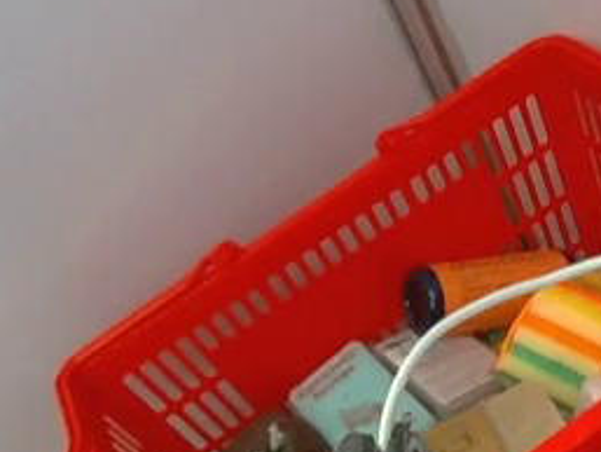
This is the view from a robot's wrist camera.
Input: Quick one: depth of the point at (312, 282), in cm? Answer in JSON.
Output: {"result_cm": 68.9}
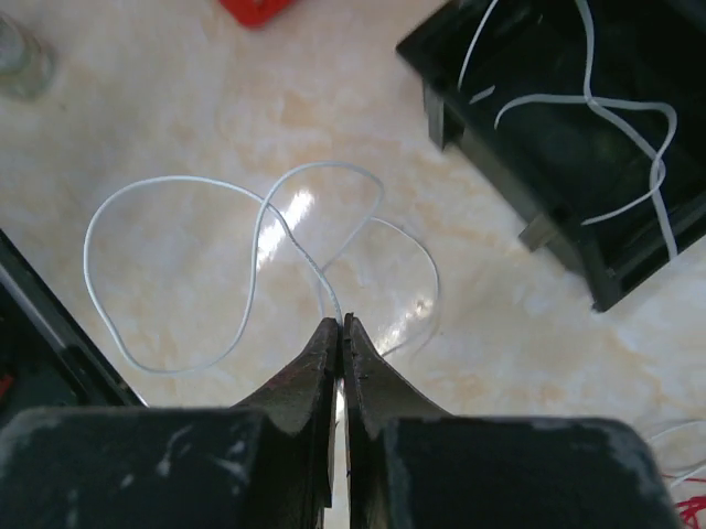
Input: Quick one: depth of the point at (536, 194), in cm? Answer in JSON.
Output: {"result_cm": 20.7}
